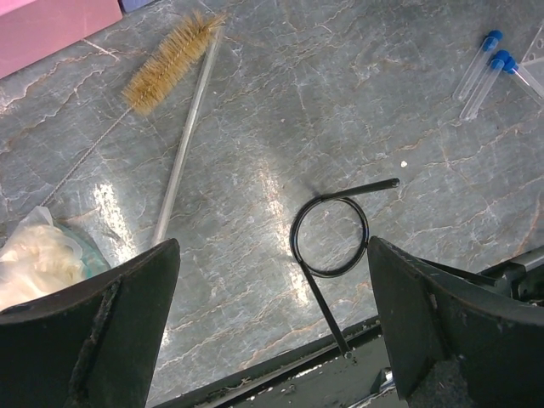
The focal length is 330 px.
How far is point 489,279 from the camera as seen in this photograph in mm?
396

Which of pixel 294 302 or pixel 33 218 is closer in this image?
pixel 33 218

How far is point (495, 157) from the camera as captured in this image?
376 mm

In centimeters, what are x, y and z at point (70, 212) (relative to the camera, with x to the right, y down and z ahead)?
(-16.0, 0.6, 25.6)

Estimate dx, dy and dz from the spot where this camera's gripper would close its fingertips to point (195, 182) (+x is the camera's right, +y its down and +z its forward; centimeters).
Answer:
(-6.7, -3.8, 13.2)

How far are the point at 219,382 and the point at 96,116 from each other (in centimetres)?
25.7

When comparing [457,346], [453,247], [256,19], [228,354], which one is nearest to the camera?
[457,346]

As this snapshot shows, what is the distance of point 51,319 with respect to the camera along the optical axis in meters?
0.065

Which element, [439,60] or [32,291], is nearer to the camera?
[32,291]

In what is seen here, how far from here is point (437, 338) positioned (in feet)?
0.280

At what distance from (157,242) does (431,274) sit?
0.753 ft

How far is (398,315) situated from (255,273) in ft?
0.676

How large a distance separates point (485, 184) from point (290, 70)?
0.259 m

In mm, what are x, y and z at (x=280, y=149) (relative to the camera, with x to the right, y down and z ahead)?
(4, -50, 300)

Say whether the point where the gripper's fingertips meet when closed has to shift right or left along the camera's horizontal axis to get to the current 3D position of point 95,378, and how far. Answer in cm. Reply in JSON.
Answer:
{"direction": "left", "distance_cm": 4.2}

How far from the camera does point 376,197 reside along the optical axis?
0.336m

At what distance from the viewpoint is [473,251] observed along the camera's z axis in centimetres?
38.4

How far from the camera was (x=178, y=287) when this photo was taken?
28.8cm

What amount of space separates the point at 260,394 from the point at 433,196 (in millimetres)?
270

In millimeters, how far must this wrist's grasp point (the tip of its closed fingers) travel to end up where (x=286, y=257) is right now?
169

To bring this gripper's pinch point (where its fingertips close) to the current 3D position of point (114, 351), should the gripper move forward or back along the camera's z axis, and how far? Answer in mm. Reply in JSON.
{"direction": "back", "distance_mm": 60}

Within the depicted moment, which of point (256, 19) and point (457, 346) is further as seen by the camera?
point (256, 19)

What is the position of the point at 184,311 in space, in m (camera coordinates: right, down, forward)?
(-0.081, 0.093, 0.292)

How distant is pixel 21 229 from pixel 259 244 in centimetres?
17.9

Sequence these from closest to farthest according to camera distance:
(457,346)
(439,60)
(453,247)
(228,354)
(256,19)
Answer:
1. (457,346)
2. (256,19)
3. (228,354)
4. (439,60)
5. (453,247)

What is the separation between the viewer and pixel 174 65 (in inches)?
9.76

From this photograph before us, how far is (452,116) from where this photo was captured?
35.1 cm
